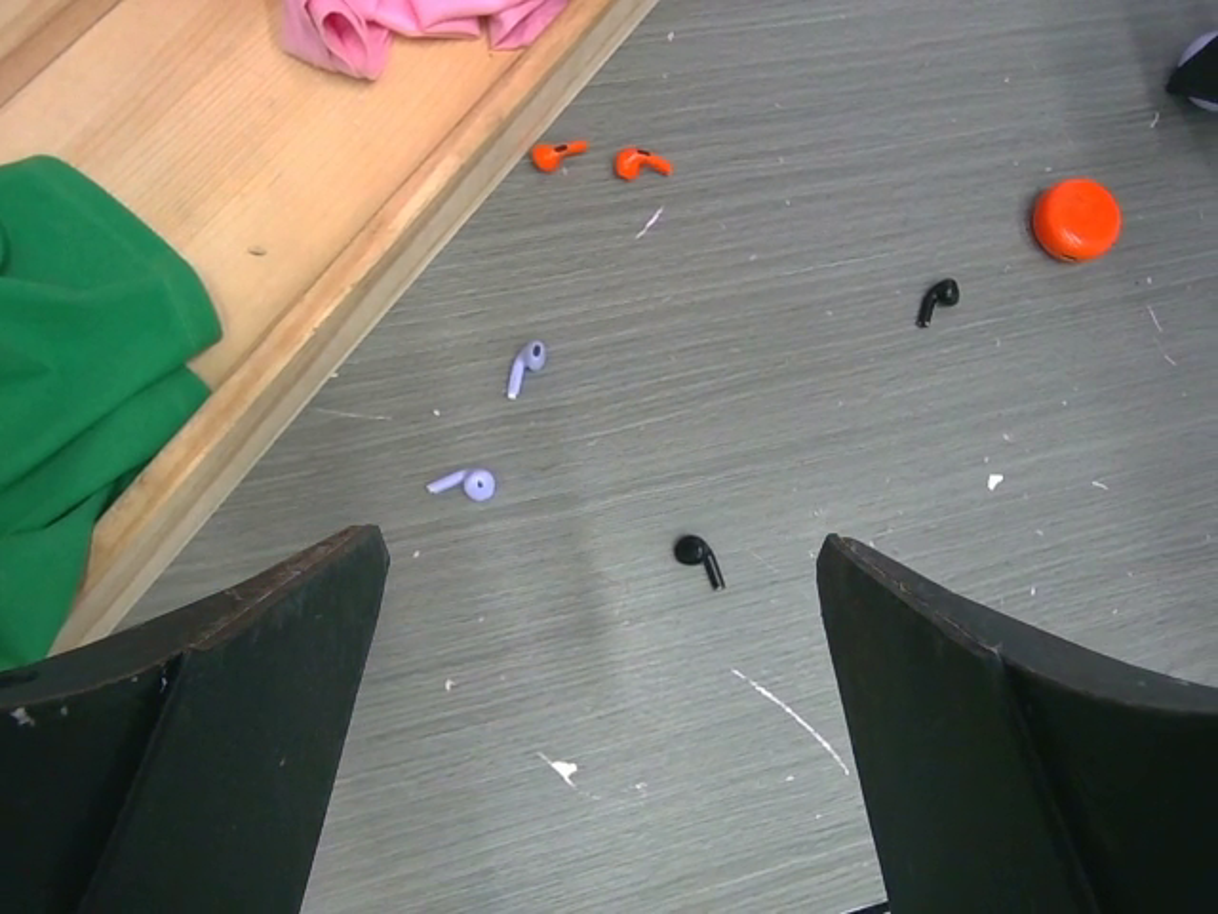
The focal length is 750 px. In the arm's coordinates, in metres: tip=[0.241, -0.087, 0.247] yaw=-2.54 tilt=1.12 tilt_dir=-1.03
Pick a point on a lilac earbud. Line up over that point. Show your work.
Lilac earbud: pixel (530, 357)
Spot straight below the gripper: (549, 600)
Gap right in the picture ~ -0.014 m
Gap up in the picture ~ 0.123 m
Picture right, in the arm's axes = (cos(yaw), sin(yaw)) = (cos(-2.54), sin(-2.54)) = (-0.824, -0.566)
Picture up, in the arm's axes = (-sin(yaw), cos(yaw)) = (0.566, -0.824)
Move = gap right * picture right + gap up * picture up = -0.014 * (-0.824, -0.566) + 0.123 * (0.566, -0.824) = (0.081, -0.093) m
Target = tip + move = (0.241, -0.087) + (0.081, -0.093) = (0.322, -0.180) m
Length of the move = sqrt(0.081**2 + (-0.093)**2) = 0.123 m
Lined up to begin with (within 0.02 m)? 0.123 >= 0.02, so no
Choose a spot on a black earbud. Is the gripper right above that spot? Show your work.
Black earbud: pixel (691, 551)
Spot straight below the gripper: (549, 600)
Gap right in the picture ~ 0.072 m
Gap up in the picture ~ 0.025 m
Picture right, in the arm's axes = (cos(yaw), sin(yaw)) = (cos(-2.54), sin(-2.54)) = (-0.824, -0.566)
Picture up, in the arm's axes = (-sin(yaw), cos(yaw)) = (0.566, -0.824)
Move = gap right * picture right + gap up * picture up = 0.072 * (-0.824, -0.566) + 0.025 * (0.566, -0.824) = (-0.045, -0.061) m
Target = tip + move = (0.241, -0.087) + (-0.045, -0.061) = (0.196, -0.148) m
Length of the move = sqrt((-0.045)**2 + (-0.061)**2) = 0.076 m
Lined up (within 0.02 m)? 0.076 >= 0.02, so no
